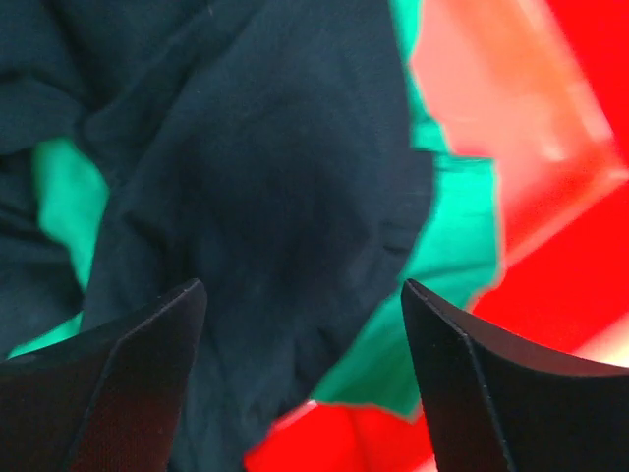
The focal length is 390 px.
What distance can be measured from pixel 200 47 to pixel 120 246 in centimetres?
9.4

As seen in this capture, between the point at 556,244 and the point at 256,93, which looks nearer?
the point at 256,93

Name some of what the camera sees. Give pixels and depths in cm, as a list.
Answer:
- black t-shirt (246, 187): 18.0 cm
- green t-shirt (454, 280): 20.7 cm
- red tray (559, 295): 18.3 cm

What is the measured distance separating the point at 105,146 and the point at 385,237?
0.14 m

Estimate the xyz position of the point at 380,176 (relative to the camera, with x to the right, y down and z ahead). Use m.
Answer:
(0.031, -0.031, 0.187)

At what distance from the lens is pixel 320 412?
0.22 m

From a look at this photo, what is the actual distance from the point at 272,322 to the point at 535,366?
0.13 meters

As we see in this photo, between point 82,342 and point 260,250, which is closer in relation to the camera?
point 82,342

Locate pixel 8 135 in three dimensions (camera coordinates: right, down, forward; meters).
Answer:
(-0.125, -0.043, 0.154)

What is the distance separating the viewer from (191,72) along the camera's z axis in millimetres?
162

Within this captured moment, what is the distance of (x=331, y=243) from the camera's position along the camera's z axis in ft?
0.61

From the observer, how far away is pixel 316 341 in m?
0.20

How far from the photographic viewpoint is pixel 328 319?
19.6cm

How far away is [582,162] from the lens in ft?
0.66

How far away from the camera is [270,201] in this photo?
0.18 meters

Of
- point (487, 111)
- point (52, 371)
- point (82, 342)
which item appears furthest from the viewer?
point (487, 111)

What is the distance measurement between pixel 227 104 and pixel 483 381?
0.14 metres

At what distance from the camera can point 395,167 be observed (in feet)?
0.62
